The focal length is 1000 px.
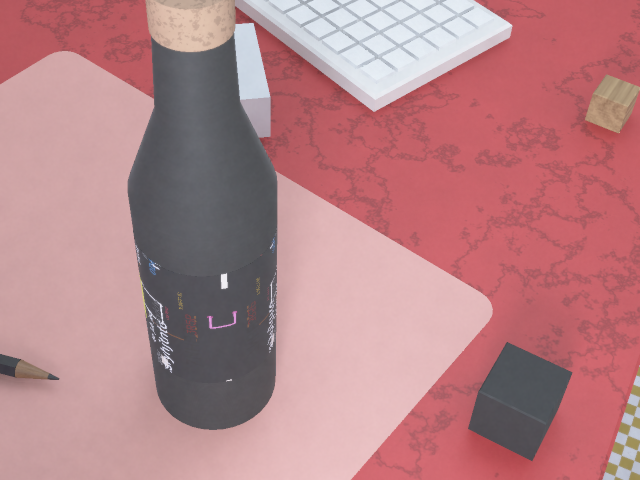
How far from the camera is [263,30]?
2.306 ft

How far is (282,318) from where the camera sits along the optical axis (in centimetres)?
53.2

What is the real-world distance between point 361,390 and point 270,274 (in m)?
0.106

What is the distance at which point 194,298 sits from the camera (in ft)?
1.346

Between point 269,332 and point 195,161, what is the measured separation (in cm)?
11.5

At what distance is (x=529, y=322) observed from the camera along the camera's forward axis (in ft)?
1.763

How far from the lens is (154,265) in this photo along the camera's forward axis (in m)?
0.405

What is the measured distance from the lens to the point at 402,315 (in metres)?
0.537

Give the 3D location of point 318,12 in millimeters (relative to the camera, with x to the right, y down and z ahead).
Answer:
(-1, -157, 692)

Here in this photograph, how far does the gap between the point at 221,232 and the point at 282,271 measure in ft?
0.566

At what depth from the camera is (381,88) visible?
643 millimetres

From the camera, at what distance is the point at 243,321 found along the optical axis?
1.409 ft

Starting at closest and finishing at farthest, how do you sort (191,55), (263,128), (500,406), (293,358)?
1. (191,55)
2. (500,406)
3. (293,358)
4. (263,128)

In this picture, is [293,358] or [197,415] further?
[293,358]

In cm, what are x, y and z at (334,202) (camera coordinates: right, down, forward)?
(0.9, -2.2, 59.2)

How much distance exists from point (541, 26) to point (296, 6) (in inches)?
6.95

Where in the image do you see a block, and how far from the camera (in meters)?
(612,103), 0.631 meters

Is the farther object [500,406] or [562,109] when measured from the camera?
[562,109]
